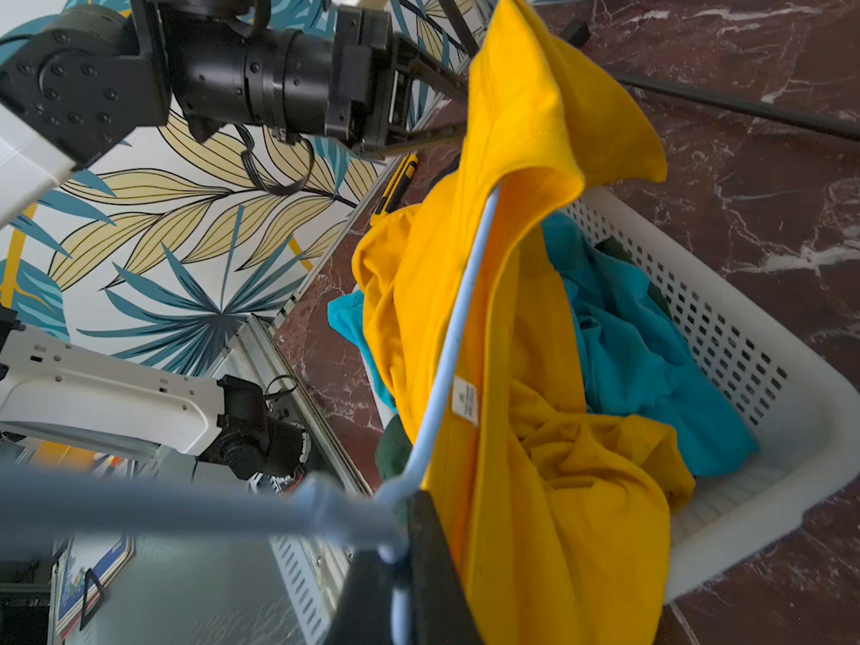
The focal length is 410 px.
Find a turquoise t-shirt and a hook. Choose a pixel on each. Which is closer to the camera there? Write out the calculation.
Turquoise t-shirt: at (635, 347), depth ≈ 29.1 cm
Hook: at (401, 616), depth ≈ 6.3 cm
Depths: 6.3 < 29.1
Closer: hook
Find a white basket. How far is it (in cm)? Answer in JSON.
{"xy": [775, 423], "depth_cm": 27.0}
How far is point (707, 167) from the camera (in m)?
0.415
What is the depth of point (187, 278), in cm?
70.8
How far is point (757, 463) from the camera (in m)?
0.278
